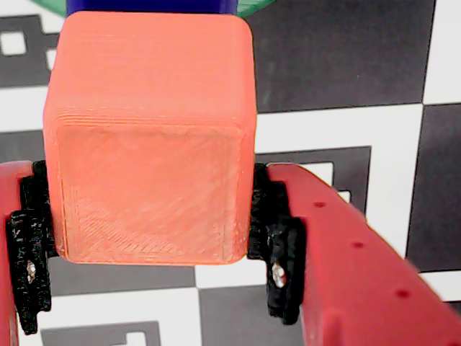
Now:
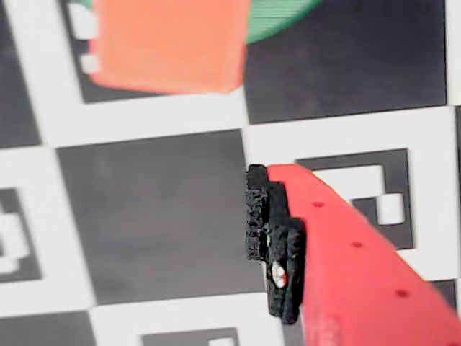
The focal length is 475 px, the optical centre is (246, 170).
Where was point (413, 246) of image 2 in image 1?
hidden
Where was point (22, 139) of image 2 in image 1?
out of view
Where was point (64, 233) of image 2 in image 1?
out of view
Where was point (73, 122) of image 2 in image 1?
out of view
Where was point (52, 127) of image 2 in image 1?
out of view
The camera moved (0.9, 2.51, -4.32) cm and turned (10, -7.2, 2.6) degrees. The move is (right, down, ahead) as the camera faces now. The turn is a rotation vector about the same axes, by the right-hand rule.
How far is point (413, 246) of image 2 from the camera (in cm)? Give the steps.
Same point in image 1: hidden, so can't triangulate
Estimated depth ≈ 20.2 cm
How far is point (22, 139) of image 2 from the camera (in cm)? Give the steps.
Same point in image 1: out of view, so can't triangulate
Estimated depth ≈ 18.5 cm
